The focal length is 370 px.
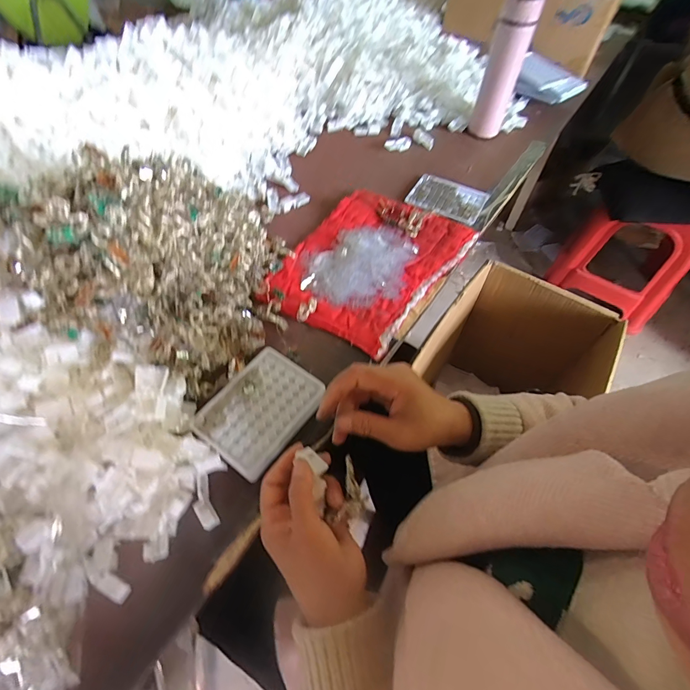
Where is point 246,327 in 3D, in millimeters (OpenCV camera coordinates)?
(-127, -23, 477)

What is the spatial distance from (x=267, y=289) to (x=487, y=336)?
0.67 meters

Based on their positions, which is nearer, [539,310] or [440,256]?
[440,256]

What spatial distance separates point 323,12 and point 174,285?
0.82m

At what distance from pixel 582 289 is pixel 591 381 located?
0.57 meters

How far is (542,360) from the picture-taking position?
954 mm

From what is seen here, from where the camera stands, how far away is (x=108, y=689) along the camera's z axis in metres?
0.31

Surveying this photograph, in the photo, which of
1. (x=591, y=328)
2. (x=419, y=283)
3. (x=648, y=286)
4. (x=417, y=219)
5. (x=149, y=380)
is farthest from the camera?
(x=648, y=286)

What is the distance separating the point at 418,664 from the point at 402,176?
2.822 ft

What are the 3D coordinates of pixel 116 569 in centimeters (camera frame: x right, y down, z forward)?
(-21.8, 21.5, 35.5)

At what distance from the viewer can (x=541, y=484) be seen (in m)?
0.23

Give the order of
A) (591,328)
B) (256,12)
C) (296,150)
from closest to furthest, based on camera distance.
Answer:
1. (296,150)
2. (591,328)
3. (256,12)

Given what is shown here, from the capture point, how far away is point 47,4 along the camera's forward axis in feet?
4.76

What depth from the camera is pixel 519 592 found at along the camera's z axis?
0.772 feet

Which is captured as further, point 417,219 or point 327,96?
point 327,96

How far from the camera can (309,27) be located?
0.83m

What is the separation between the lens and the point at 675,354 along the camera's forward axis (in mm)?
1364

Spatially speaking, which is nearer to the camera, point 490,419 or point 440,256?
point 490,419

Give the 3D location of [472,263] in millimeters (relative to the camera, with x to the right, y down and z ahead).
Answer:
(521, -332, 1510)

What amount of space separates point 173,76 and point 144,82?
0.167ft

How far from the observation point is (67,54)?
641 millimetres

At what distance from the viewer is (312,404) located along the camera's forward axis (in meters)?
0.43

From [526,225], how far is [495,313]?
121.9 cm
